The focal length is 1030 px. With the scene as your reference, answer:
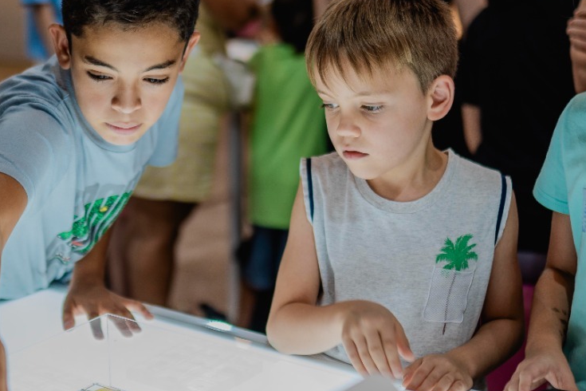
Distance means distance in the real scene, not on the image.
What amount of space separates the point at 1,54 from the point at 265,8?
15.2ft

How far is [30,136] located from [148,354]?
347 mm

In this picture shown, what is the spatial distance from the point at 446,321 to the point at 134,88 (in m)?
0.53

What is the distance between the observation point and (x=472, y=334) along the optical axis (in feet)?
4.68

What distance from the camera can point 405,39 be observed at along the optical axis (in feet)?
4.56

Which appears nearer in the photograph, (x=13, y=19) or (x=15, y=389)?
(x=15, y=389)

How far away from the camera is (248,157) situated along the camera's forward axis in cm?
295

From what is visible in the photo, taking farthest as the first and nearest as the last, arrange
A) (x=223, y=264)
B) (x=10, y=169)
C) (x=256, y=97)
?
(x=223, y=264) → (x=256, y=97) → (x=10, y=169)

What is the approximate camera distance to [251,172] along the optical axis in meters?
2.83

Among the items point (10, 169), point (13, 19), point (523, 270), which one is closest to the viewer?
point (10, 169)

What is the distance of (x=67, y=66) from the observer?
1474 millimetres

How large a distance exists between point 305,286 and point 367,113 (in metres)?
0.25

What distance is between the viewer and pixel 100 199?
5.12 ft

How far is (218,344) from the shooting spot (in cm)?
126

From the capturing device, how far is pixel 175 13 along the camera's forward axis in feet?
4.63

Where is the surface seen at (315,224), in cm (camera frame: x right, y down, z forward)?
(3, 4, 143)

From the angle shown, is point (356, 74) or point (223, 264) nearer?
point (356, 74)

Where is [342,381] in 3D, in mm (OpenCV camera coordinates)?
(53, 203, 1143)

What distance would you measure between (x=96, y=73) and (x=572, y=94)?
3.76 feet

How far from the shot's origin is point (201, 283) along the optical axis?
11.8 ft

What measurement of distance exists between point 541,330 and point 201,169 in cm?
150

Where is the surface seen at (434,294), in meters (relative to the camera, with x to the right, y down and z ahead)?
(0.19, 0.13, 1.41)
